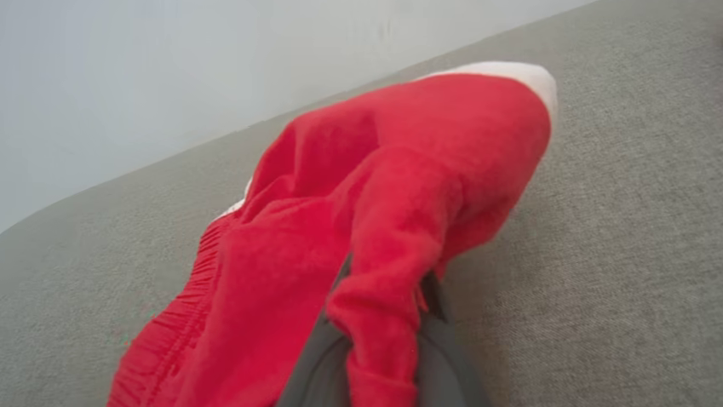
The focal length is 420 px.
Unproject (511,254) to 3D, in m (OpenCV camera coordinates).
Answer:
(0.058, 0.020, 0.157)

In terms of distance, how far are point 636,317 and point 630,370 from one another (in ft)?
0.058

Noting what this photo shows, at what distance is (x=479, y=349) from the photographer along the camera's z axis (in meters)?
0.138

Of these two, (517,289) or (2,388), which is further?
(2,388)

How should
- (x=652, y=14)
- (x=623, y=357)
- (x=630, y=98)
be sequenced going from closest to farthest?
(x=623, y=357)
(x=630, y=98)
(x=652, y=14)

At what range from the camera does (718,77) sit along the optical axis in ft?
0.575

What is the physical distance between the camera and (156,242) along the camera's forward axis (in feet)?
0.845

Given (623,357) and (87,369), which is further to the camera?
(87,369)

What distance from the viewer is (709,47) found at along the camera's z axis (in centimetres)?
19.3

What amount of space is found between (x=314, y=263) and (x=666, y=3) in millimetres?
277

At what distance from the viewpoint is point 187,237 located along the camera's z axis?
9.78 inches

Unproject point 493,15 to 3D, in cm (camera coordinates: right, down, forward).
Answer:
(14.9, -21.2, 46.4)

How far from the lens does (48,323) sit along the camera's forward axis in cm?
24.8

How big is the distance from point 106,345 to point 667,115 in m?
0.286

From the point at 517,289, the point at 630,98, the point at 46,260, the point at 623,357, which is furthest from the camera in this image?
the point at 46,260

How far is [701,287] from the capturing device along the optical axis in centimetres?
11.9

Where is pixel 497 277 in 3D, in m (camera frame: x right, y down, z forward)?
(0.051, 0.028, 0.153)

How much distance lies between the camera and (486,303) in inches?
5.83

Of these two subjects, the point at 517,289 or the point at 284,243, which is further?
the point at 517,289

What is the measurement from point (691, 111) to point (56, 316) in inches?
13.57

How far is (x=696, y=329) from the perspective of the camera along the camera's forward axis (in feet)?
0.370

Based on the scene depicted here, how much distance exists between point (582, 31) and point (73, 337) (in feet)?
1.134

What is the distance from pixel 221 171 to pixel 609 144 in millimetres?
236
